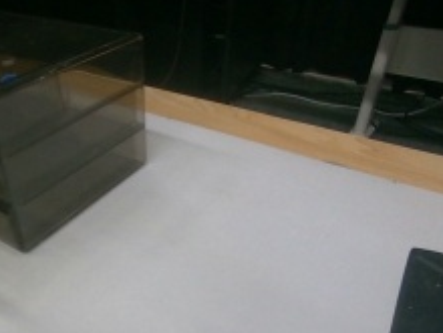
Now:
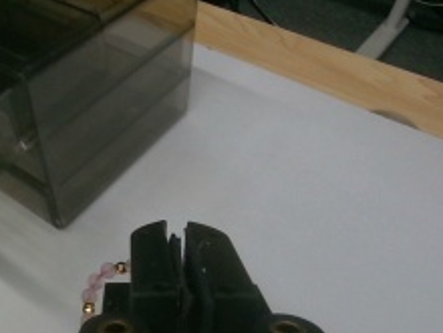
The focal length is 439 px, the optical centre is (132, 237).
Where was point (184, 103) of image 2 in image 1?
[143, 157]
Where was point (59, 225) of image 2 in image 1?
[23, 249]
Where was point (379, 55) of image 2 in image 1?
hidden
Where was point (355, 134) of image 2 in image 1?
[295, 174]
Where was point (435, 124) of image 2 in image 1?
[372, 170]
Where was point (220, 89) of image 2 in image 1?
[177, 147]
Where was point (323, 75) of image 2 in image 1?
[271, 138]
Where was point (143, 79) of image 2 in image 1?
[99, 123]
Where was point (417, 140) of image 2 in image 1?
[351, 177]
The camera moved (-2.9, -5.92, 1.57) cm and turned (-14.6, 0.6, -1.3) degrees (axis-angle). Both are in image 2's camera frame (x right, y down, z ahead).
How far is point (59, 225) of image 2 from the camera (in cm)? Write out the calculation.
In image 1: (23, 249)
Lens distortion: small
With the camera's turn undone = (23, 249) rotated by (14.6, -0.6, 1.3) degrees = (16, 133)
Parallax in y = 133 − 225 = -92 px
Pixels from centre = 133 − 237 = -104 px
Depth = (focal length × move down − pixels from centre × move ahead) ÷ parallax = (439 × (-5.92) − (-104) × 1.57) ÷ (-92) = (-2598.88 − (-163.28)) ÷ (-92) = -2435.6 ÷ (-92) = 26.5 cm
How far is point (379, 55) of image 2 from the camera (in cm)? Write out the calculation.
In image 1: hidden, so can't triangulate
Depth by eye ≈ 139.7 cm
